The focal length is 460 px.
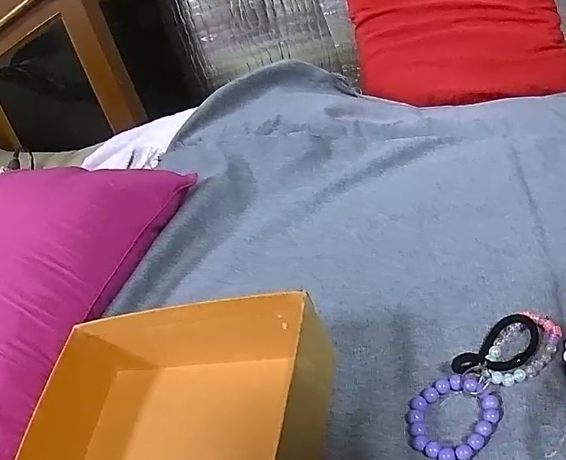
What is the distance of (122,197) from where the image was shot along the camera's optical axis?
1.569 ft

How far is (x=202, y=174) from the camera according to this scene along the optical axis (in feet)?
1.88

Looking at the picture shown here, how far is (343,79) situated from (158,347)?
54.0 centimetres

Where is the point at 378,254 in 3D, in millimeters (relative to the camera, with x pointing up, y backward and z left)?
(-20, -386, -81)

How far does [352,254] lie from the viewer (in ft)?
1.30

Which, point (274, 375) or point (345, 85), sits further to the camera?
point (345, 85)

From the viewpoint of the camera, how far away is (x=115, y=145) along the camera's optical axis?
0.78m

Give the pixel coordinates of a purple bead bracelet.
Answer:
(453,419)

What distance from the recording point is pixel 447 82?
733mm

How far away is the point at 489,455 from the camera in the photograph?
20.2 cm

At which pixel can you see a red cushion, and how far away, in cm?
(459, 24), 74.5 cm

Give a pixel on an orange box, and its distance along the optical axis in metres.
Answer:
(170, 358), 0.336 metres

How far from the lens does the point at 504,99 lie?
64.8cm

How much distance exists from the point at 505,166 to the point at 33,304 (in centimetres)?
49.2

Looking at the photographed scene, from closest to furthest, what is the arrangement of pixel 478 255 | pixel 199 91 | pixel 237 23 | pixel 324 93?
pixel 478 255 < pixel 324 93 < pixel 237 23 < pixel 199 91

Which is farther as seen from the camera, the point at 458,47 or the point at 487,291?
the point at 458,47

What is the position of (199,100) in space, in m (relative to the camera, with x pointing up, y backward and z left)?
(0.338, -1.127, 0.216)

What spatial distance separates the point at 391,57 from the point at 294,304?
0.66 meters

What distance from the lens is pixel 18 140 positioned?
1.00 metres

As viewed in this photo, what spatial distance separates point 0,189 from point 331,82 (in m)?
0.51

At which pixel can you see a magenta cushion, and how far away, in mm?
[29,299], 375 mm
